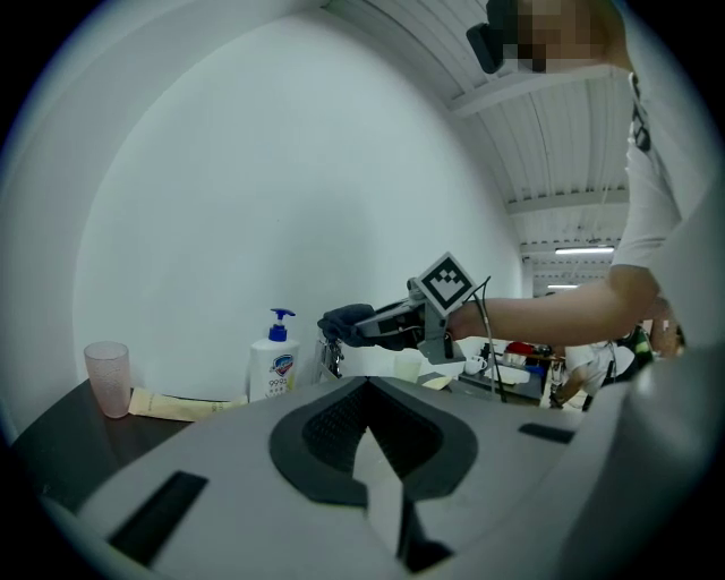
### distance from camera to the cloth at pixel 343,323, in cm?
27.3 cm.

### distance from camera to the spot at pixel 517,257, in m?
About 2.477 m from the camera.

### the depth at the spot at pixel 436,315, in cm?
I'd say 21.7 cm.

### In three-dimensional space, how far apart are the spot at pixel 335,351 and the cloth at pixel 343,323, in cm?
Straight line: 7.5 cm.

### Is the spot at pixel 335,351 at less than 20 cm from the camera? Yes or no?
no

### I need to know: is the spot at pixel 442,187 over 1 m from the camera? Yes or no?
no

